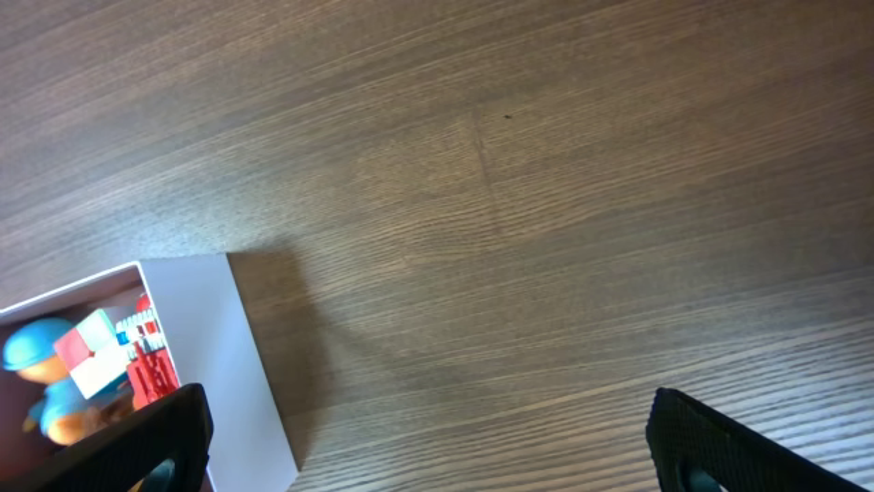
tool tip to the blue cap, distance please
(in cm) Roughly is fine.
Roughly 39 cm
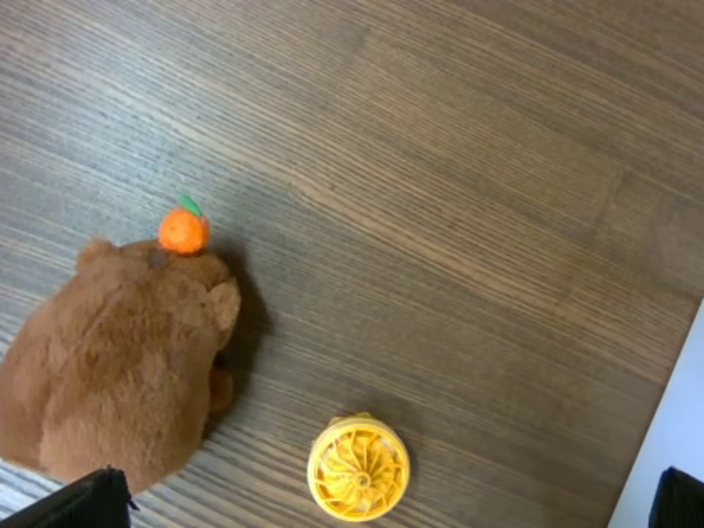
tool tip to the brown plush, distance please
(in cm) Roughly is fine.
Roughly 15 cm
